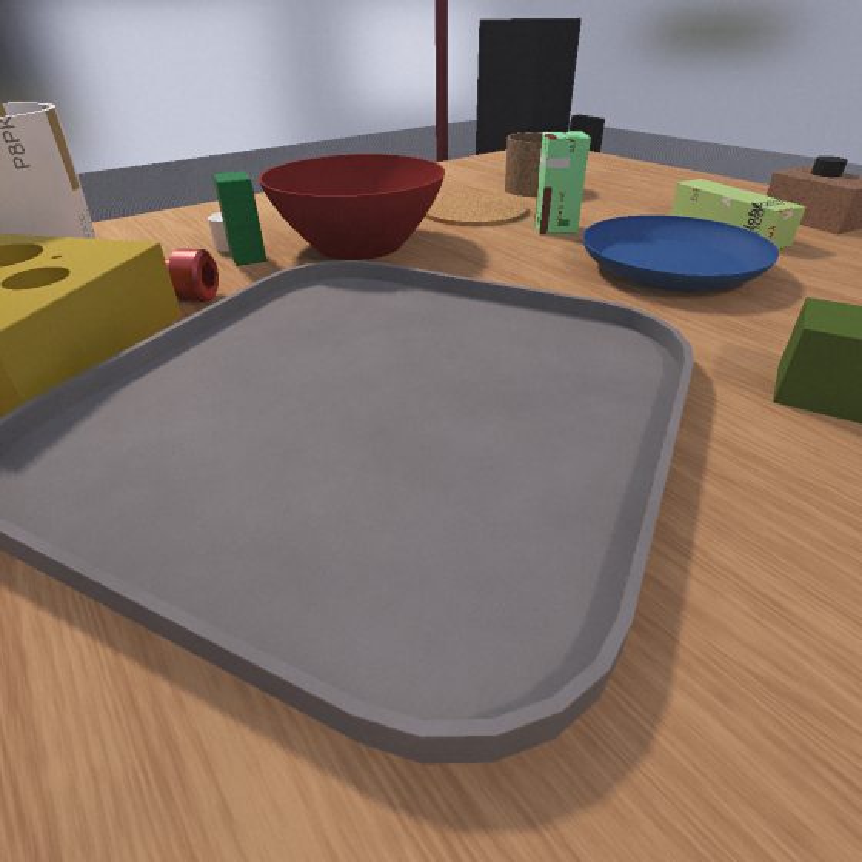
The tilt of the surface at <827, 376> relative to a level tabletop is 90 deg.
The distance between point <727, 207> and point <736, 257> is 6.7 centimetres.
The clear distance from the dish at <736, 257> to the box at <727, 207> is 2.4 centimetres.
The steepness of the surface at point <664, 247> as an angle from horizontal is 1 deg.
